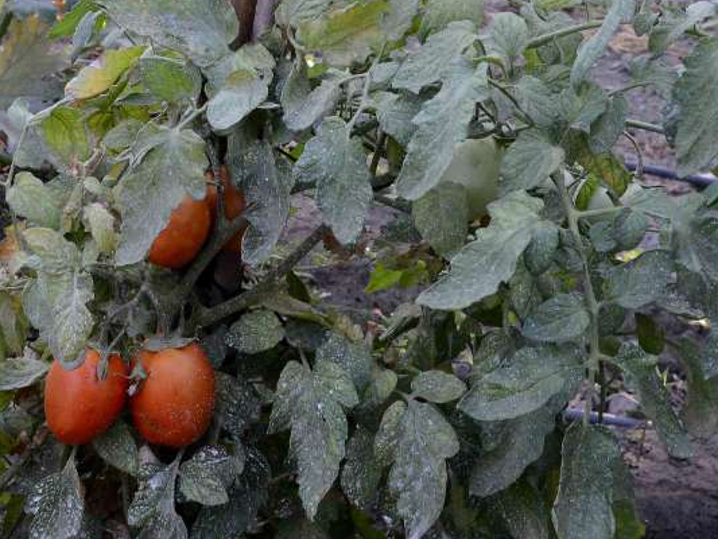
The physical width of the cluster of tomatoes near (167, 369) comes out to 0.4 ft.
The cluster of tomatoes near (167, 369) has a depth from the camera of 5.0 ft.
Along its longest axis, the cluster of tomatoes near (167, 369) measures 0.9 ft.
